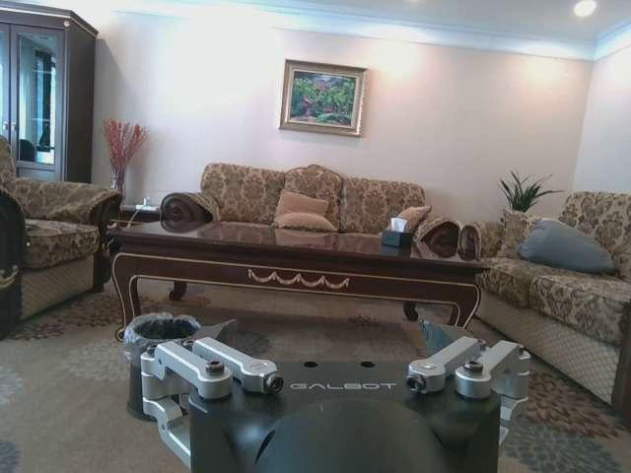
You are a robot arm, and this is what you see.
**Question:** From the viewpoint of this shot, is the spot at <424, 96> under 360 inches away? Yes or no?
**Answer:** yes

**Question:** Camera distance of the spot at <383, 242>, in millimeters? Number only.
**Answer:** 2141

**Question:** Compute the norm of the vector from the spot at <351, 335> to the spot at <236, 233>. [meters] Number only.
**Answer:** 0.843

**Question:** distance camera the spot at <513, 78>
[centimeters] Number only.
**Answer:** 378.6

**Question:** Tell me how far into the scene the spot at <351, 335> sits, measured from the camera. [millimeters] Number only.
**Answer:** 2138

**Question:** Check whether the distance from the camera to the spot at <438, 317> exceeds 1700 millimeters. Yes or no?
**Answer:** yes

